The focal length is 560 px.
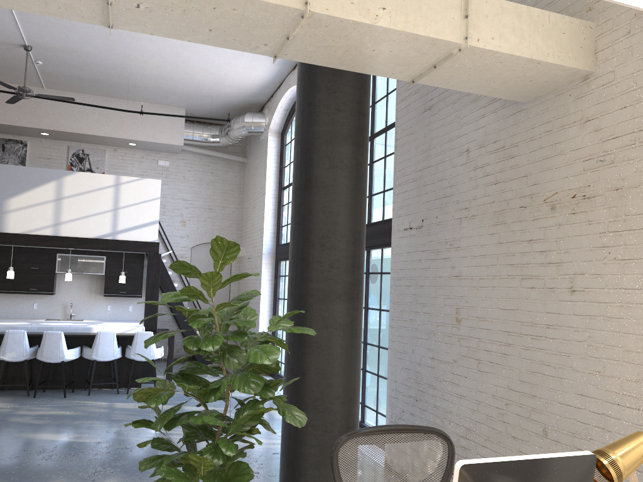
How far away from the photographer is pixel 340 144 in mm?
3688

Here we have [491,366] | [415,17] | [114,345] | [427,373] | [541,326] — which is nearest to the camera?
[415,17]

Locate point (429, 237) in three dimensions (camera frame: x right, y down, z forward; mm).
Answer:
(940, -105, 4862)

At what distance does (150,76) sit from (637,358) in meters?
9.41

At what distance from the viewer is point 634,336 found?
286 cm

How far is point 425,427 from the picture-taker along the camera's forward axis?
98.0 inches

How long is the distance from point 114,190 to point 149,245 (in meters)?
1.09

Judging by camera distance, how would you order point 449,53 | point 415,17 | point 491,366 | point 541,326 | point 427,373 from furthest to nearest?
1. point 427,373
2. point 491,366
3. point 541,326
4. point 449,53
5. point 415,17

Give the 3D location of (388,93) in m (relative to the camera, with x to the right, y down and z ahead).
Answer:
(0.79, -1.83, 6.55)

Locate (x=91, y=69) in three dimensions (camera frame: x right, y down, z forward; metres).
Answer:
(-4.08, -3.20, 9.88)

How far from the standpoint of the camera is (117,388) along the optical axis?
8360mm

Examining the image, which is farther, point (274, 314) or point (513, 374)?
point (274, 314)

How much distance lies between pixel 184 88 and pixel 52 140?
10.9ft

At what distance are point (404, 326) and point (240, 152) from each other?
882 cm

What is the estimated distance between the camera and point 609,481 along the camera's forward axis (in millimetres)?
1847

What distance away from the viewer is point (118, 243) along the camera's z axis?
946cm

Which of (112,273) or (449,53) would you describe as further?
(112,273)

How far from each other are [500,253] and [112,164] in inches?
401

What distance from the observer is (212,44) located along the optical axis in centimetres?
305

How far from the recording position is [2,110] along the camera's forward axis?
10.7 m

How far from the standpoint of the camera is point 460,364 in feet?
14.1

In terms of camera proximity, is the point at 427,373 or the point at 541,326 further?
the point at 427,373

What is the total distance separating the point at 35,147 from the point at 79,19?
10.0 metres
